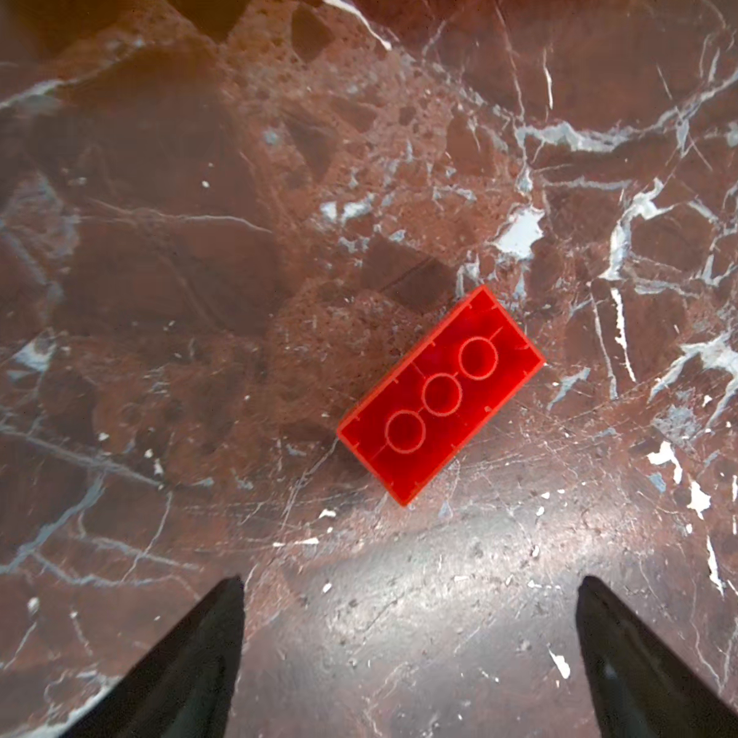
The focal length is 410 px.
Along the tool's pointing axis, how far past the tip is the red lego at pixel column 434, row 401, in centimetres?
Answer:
5.2 cm more.
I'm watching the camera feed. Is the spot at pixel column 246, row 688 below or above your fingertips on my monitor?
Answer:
In the photo, the spot at pixel column 246, row 688 is below the fingertips.
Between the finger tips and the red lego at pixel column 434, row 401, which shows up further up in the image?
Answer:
The red lego at pixel column 434, row 401 is further up in the image.
